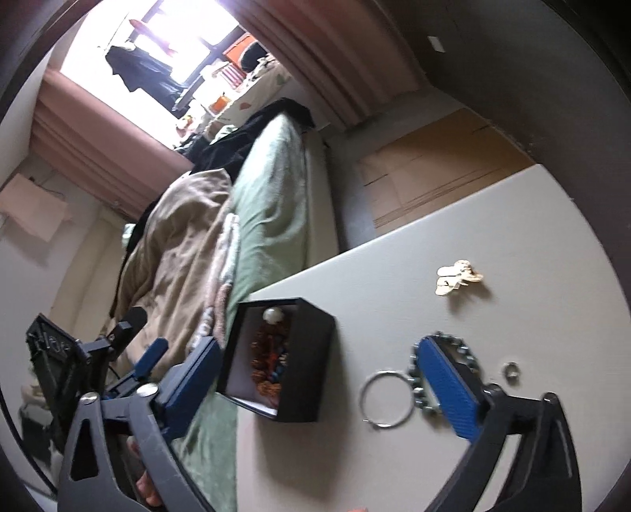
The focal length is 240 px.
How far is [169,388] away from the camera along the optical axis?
7.1 centimetres

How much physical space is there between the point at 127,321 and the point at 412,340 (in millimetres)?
240

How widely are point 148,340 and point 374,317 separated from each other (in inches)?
20.17

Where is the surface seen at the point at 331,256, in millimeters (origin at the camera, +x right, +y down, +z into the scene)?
(40, -44, 739)

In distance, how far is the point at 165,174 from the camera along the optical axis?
1502mm

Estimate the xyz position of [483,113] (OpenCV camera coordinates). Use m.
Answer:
(0.731, -0.701, 0.721)

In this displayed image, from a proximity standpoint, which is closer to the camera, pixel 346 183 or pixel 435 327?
pixel 435 327

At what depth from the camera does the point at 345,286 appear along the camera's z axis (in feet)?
0.881

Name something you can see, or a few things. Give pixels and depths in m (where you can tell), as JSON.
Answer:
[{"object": "small silver ring", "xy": [511, 370]}, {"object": "thin silver bangle", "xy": [387, 398]}, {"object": "grey bead bracelet", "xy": [465, 355]}, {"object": "gold brooch", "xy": [458, 276], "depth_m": 0.185}]

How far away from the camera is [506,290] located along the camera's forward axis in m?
0.155

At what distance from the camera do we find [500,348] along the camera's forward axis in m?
0.141

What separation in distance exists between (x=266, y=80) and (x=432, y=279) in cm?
156.1

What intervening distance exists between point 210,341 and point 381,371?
0.154 m

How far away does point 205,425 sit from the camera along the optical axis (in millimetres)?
302

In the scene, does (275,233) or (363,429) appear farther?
(275,233)

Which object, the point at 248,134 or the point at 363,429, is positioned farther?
the point at 248,134

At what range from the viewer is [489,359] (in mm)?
143

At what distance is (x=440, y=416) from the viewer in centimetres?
14.7
